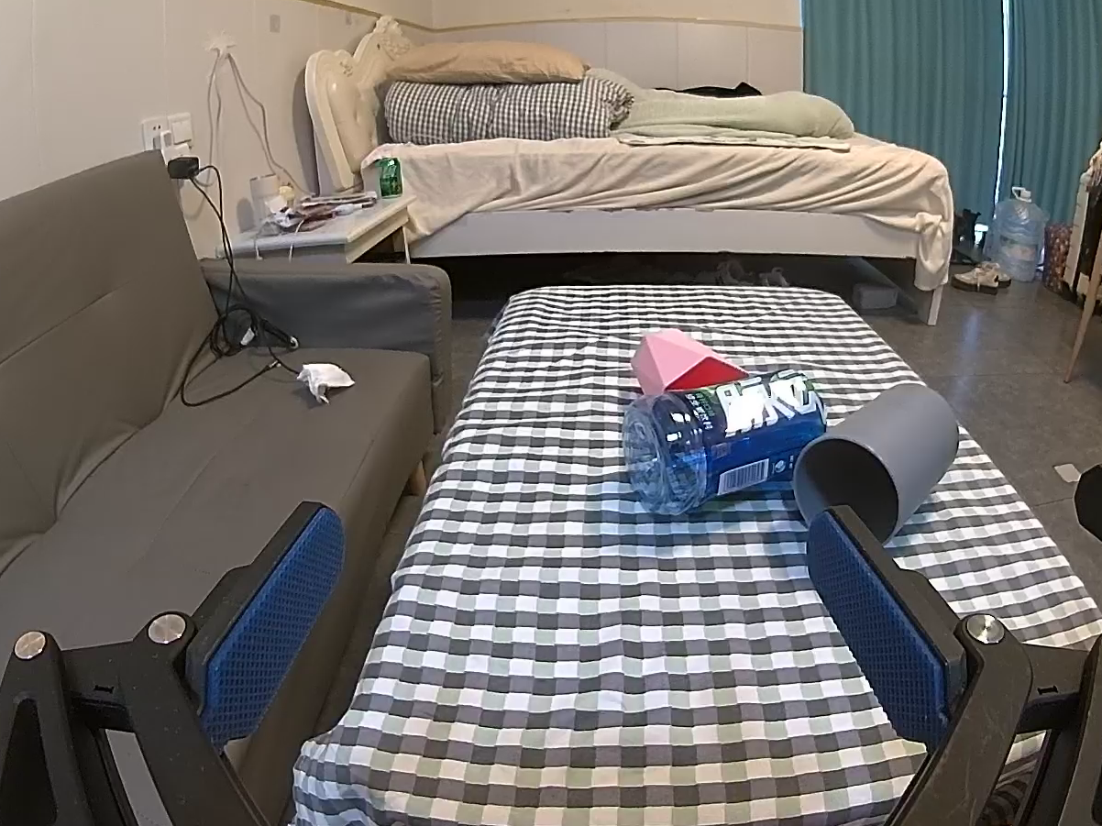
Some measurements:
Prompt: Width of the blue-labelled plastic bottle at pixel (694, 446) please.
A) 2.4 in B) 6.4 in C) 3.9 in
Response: A)

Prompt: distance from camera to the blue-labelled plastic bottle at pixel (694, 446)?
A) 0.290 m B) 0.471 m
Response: A)

